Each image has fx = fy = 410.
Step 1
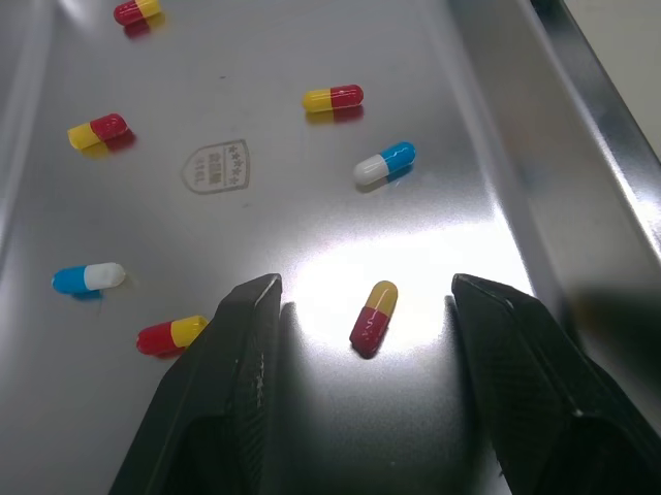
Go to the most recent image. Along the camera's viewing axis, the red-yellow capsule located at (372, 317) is 103 millimeters out.
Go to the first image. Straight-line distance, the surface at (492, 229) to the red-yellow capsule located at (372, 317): 44 millimeters.
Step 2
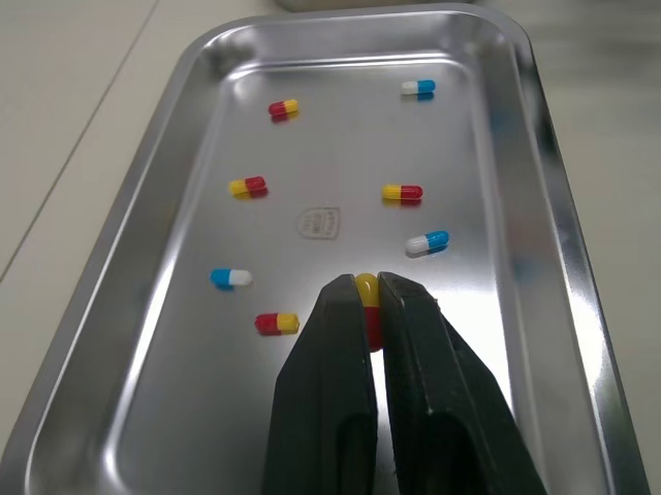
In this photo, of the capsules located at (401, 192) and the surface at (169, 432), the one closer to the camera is the surface at (169, 432).
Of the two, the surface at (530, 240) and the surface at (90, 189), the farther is the surface at (90, 189).
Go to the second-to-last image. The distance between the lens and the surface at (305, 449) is 98 millimeters.
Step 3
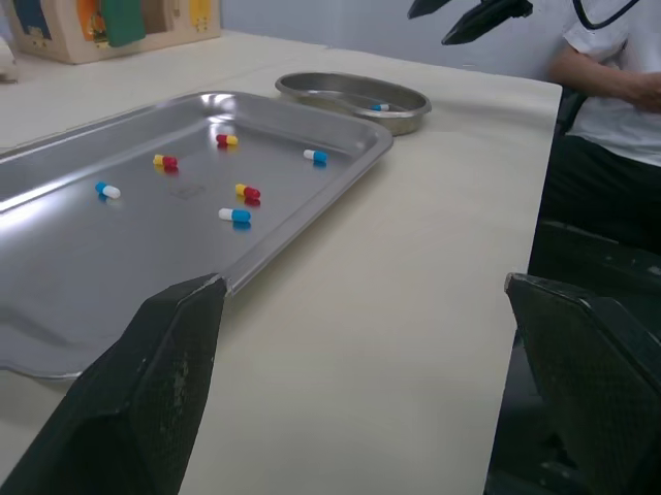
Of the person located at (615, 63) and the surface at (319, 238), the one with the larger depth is the person located at (615, 63).
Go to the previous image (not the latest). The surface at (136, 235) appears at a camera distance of 210 millimeters.
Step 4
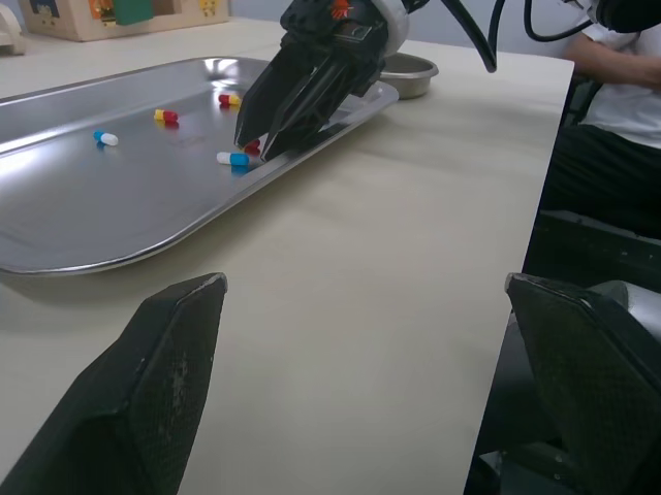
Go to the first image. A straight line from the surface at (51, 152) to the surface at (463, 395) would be 161 millimeters long.
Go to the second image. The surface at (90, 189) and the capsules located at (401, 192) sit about 186 millimeters from each other.
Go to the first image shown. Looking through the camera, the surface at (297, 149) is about 135 millimeters away.
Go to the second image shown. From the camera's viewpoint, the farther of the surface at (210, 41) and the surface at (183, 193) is the surface at (210, 41).
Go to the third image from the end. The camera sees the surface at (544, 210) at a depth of 171 millimeters.
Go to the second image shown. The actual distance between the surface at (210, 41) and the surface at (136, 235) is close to 150 millimeters.
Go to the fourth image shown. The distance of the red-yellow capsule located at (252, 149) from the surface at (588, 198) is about 978 millimeters.
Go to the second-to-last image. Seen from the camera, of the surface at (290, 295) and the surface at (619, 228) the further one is the surface at (619, 228).
